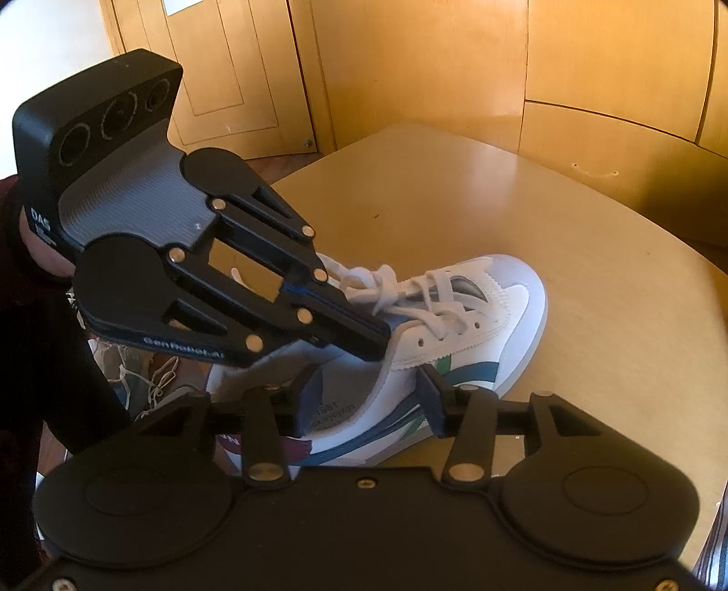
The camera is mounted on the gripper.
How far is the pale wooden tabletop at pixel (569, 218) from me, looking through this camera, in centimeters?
34.8 centimeters
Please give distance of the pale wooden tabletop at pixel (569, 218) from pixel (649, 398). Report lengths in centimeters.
23.0 centimeters
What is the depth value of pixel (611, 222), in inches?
13.3 inches
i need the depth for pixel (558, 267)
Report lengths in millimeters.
305 millimeters
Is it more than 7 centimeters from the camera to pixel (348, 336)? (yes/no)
yes
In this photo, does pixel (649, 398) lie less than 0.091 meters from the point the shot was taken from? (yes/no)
no
